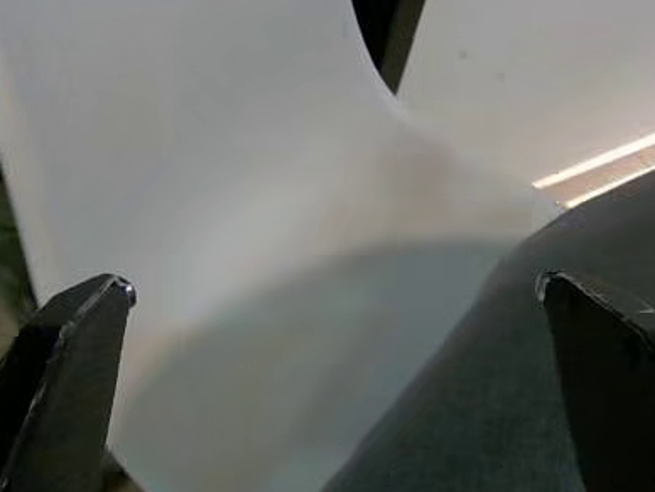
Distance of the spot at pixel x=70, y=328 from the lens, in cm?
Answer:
Approximately 8.4 cm.
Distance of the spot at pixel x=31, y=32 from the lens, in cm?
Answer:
Approximately 33.5 cm.
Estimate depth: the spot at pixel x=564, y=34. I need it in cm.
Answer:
Maybe 79.9 cm.
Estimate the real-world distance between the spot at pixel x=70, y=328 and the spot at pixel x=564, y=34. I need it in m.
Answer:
Around 0.816 m.
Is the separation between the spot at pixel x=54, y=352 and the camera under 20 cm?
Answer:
Yep
